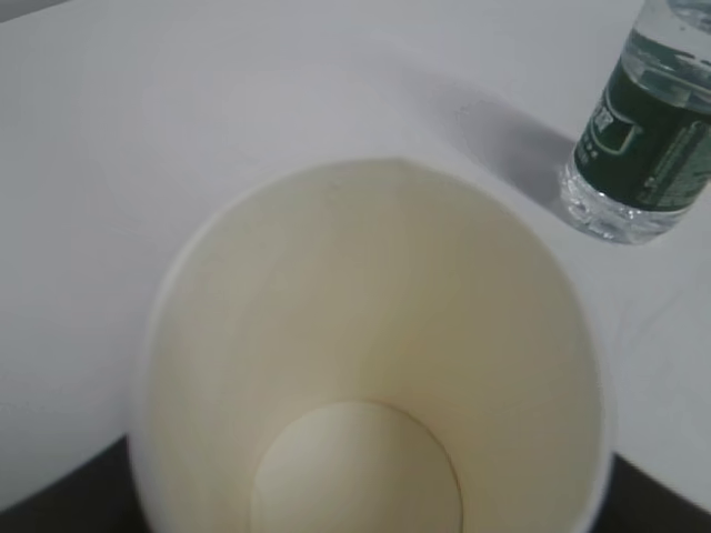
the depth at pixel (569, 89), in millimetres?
346 mm
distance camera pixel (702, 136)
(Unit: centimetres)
21.2 cm
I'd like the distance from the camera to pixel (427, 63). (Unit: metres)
0.355 m
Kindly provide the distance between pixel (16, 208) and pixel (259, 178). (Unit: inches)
4.4 in
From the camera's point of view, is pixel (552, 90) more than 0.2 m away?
yes
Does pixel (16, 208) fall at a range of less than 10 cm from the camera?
no
